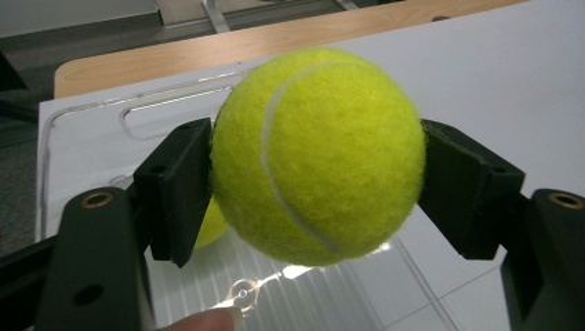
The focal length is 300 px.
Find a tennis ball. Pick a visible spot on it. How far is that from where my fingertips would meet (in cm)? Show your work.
Where the fingertips would meet: at (305, 152), depth ≈ 10.8 cm
Tennis ball: at (318, 141), depth ≈ 7.9 cm
Forward = object depth - fingertip depth = 7.9 - 10.8 = -2.9 cm
Right of the fingertips ≈ 0.2 cm
Down from the fingertips ≈ -0.2 cm
Total distance = sqrt(forward^2 + right^2 + down^2) = sqrt((-2.9)^2 + 0.2^2 + (-0.2)^2) = 2.9 cm
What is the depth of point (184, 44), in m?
0.40
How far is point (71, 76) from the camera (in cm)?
35.3
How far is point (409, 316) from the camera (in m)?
0.20
